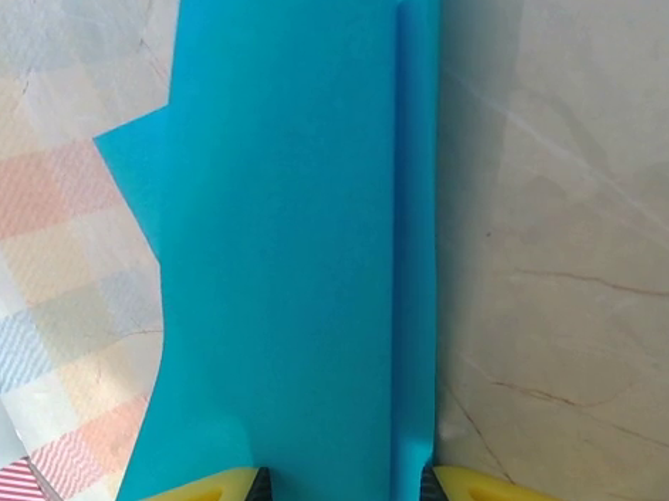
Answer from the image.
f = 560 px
- excess range of the surface at x=110, y=264 relative to the surface at x=365, y=285 (mm): 98
- range offset the surface at x=166, y=6 behind the layered paper plane seen at x=287, y=226 (mm): 25
- the surface at x=112, y=303 minus the surface at x=83, y=165 depth (mm): 28
- range the layered paper plane seen at x=287, y=226 to the surface at x=110, y=264 (mm): 117
